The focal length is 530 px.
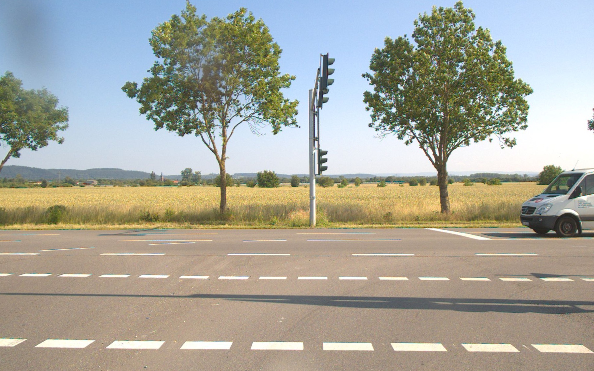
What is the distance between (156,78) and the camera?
32.3 meters

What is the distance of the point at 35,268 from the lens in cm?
1027

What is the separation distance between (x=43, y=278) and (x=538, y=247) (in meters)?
11.9

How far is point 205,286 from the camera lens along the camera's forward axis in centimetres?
833

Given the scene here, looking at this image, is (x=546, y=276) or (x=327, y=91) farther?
(x=327, y=91)

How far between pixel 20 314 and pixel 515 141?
32.4 metres

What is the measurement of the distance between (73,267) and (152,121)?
25799 mm

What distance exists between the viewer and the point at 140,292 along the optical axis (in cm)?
794

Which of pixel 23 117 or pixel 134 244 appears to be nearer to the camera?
pixel 134 244

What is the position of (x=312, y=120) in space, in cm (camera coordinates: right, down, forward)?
(73, -291, 2496)

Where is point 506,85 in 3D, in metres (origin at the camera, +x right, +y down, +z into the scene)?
(12.58, -5.72, 31.83)

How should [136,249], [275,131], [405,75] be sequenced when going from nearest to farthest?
[136,249]
[405,75]
[275,131]

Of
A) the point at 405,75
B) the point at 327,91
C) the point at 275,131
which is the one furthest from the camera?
the point at 275,131

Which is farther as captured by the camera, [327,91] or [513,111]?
[513,111]

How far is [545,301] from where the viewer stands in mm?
7216

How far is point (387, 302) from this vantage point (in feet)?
23.6

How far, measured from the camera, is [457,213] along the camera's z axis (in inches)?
1330

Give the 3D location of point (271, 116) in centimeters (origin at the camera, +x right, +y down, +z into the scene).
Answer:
(-161, -411, 3316)

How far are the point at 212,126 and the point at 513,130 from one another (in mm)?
17975

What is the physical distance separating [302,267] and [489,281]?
3.52 metres

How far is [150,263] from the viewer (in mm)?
10990

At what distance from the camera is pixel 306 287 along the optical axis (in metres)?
8.24

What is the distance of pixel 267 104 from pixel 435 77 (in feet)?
36.6
